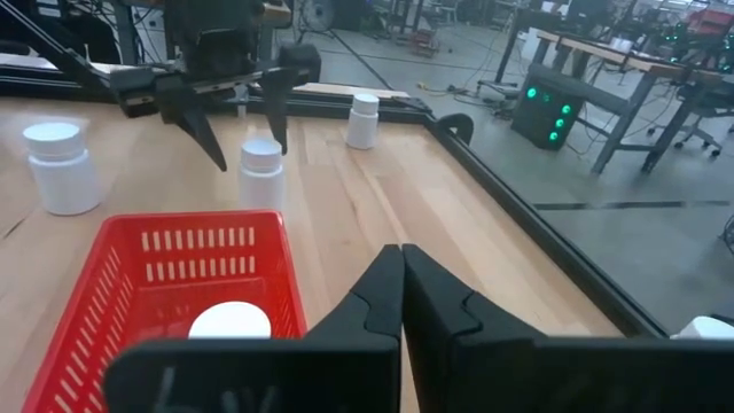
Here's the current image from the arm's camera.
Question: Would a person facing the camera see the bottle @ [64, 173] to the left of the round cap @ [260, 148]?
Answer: no

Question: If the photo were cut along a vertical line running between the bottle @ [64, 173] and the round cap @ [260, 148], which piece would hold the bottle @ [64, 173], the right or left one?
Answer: left

